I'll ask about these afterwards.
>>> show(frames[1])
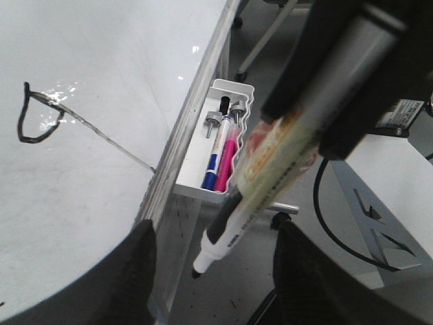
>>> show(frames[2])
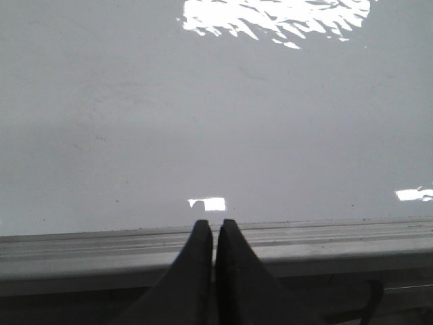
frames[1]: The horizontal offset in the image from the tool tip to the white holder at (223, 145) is 1.6 cm right.
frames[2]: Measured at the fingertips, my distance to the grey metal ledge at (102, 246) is 7.3 cm.
